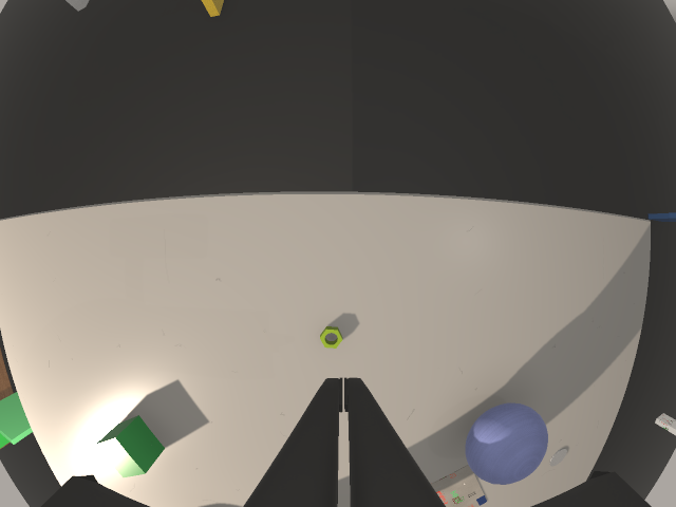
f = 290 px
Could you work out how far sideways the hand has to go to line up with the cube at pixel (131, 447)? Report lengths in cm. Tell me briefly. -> That's 17.4 centimeters left.
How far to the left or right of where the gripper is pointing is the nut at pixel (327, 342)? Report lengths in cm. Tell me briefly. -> 1.0 centimeters left, approximately.
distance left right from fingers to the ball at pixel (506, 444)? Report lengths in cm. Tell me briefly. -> Approximately 10.9 centimeters right.
